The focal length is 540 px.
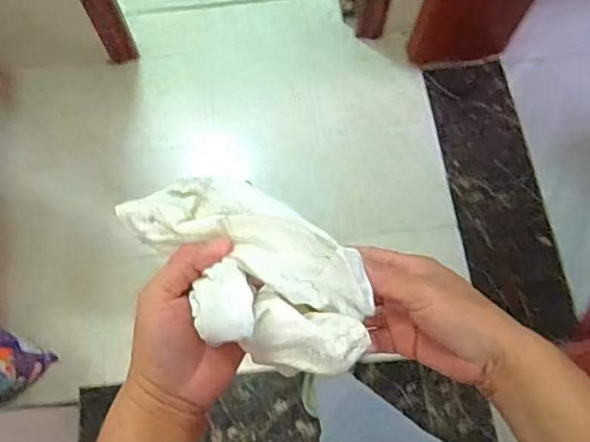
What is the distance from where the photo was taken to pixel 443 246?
1.456m

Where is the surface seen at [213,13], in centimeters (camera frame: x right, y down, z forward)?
(-24.4, -61.9, 156.0)

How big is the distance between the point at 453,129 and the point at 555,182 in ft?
1.785

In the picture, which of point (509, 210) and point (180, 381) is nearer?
point (180, 381)

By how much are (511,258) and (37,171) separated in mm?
1322

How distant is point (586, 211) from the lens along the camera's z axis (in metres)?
1.813

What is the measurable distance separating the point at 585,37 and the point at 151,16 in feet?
4.587

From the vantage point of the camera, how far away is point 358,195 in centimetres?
149.8

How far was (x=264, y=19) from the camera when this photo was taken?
158.3 cm

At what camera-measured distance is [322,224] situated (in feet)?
4.849

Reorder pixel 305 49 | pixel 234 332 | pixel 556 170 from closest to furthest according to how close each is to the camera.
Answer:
pixel 234 332 → pixel 305 49 → pixel 556 170

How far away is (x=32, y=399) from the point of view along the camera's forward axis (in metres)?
1.363

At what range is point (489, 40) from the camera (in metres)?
1.518

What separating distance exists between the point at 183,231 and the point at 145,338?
66 mm

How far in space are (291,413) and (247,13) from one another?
1110mm

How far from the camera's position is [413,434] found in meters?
0.727

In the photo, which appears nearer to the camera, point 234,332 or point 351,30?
point 234,332

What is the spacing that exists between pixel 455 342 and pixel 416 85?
4.398 feet

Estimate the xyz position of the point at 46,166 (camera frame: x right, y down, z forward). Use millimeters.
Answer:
(-725, -159, 1529)

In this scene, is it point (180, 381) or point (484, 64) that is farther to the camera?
point (484, 64)

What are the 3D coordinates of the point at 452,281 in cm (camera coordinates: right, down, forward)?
(10.8, 4.0, 38.8)

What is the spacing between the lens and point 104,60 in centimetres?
156.7

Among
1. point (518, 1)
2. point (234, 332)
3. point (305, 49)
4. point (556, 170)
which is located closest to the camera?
point (234, 332)
